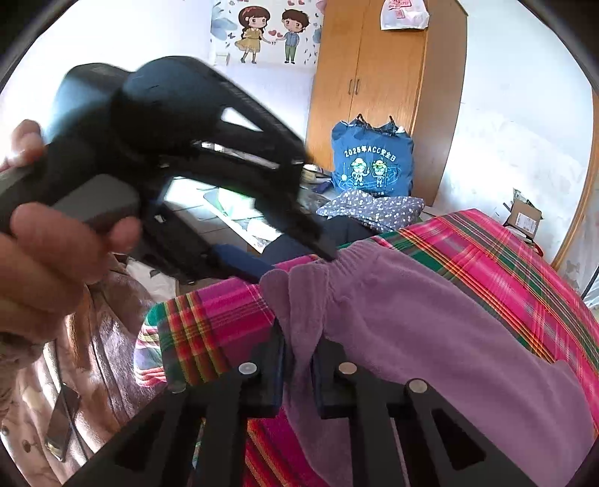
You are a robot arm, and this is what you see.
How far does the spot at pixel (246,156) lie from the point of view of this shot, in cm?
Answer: That's 9.1 cm.
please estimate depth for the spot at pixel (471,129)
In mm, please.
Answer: The spot at pixel (471,129) sits about 938 mm away.
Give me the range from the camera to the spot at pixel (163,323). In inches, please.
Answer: The spot at pixel (163,323) sits about 5.8 in away.
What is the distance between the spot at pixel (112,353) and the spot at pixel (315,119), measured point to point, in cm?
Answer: Somewhere around 161.2 cm.
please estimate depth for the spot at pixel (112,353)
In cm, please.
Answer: That's 32.6 cm.
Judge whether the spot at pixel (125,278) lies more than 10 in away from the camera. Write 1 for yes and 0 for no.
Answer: 1
